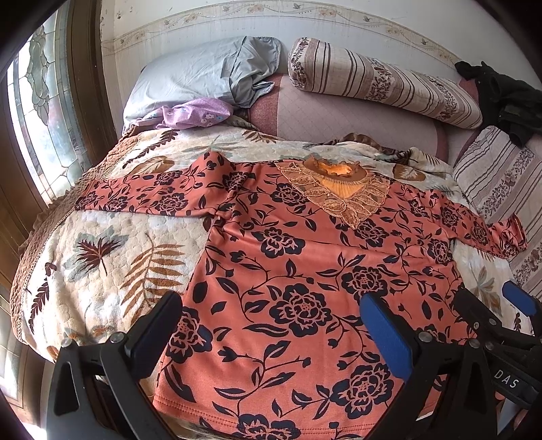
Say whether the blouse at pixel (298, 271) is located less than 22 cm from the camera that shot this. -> No
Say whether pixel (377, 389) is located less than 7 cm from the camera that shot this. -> No
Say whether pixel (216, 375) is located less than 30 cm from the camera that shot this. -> Yes
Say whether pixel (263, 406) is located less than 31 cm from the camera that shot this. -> Yes
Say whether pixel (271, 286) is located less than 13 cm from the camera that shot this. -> No
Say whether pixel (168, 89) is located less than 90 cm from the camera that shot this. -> Yes
